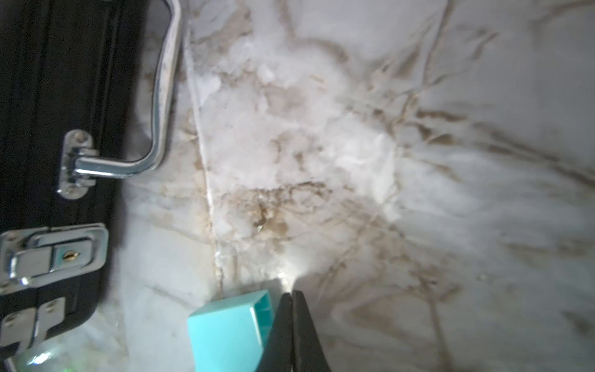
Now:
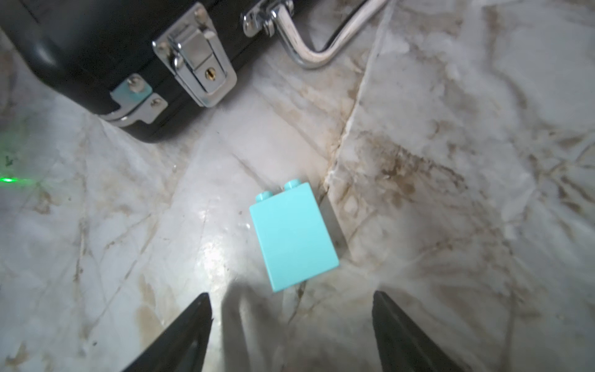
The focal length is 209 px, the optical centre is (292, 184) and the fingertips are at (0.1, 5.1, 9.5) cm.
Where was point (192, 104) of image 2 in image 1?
[89, 274]
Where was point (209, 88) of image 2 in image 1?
[82, 261]
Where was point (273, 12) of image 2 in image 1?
[79, 167]
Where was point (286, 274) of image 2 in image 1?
out of view
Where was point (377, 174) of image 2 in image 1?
[252, 231]
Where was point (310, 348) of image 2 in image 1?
out of view
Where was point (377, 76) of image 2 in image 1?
[209, 131]
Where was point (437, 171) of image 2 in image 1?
[298, 192]
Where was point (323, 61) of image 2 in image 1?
[158, 156]
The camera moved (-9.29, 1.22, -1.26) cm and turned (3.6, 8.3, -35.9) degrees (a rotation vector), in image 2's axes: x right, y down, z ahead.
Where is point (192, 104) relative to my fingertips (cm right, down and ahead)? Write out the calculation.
In image 1: (89, 274)
Lens distortion: small
Corrected for the turn = (89, 274) rotated by (-3.6, -8.3, 35.9) degrees = (-5, 132)
Shift in x = -5 − 192 = -197 px
Pixels from centre = -5 − 292 = -297 px
Depth = (focal length × move right − pixels from centre × move ahead) / shift = (209 × (-9.29) − (-297) × (-1.26)) / (-197) = (-1941.61 − 374.22) / (-197) = -2315.83 / (-197) = 11.8 cm
Right of the camera ≈ -5.6 cm
Down from the camera ≈ -4.2 cm
Offset = (right, down, depth) − fingertips = (-5.6, -4.2, 11.8) − (0.1, 5.1, 9.5) = (-5.7, -9.3, 2.3) cm
Between the fingers? no
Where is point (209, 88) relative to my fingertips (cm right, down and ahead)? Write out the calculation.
In image 1: (82, 261)
Lens distortion: small
Corrected for the turn = (82, 261) rotated by (-3.6, -8.3, 35.9) degrees = (-2, 114)
Shift in x = -2 − 209 = -211 px
Pixels from centre = -2 − 292 = -294 px
Depth = (focal length × move right − pixels from centre × move ahead) / shift = (209 × (-9.29) − (-294) × (-1.26)) / (-211) = (-1941.61 − 370.44) / (-211) = -2312.05 / (-211) = 11.0 cm
Right of the camera ≈ -4.3 cm
Down from the camera ≈ -4.7 cm
Offset = (right, down, depth) − fingertips = (-4.3, -4.7, 11.0) − (0.1, 5.1, 9.5) = (-4.4, -9.8, 1.5) cm
Between the fingers? no
